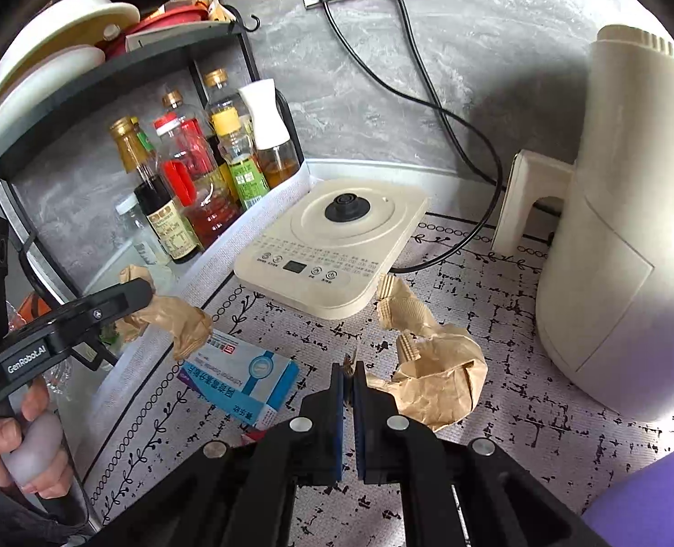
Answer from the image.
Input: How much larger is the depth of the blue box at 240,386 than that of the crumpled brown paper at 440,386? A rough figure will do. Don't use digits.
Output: eight centimetres
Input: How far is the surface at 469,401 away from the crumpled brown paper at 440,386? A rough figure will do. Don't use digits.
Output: two centimetres
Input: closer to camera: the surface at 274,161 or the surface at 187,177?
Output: the surface at 187,177
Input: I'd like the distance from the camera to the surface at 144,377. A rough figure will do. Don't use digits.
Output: twenty-five centimetres
